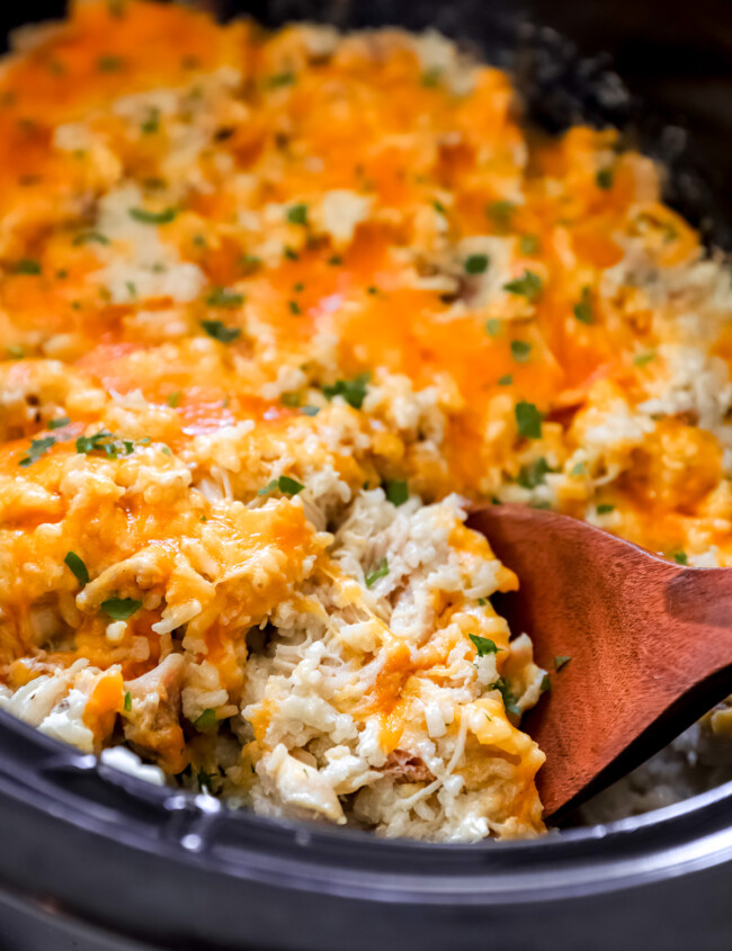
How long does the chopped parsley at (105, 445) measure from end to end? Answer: I'd put the chopped parsley at (105, 445) at 0.015 m.
